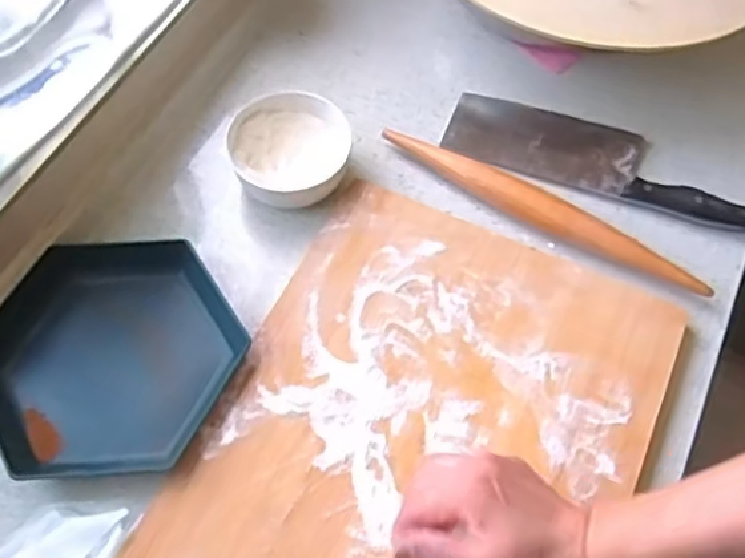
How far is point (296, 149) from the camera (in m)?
0.674
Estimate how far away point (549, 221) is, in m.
0.669
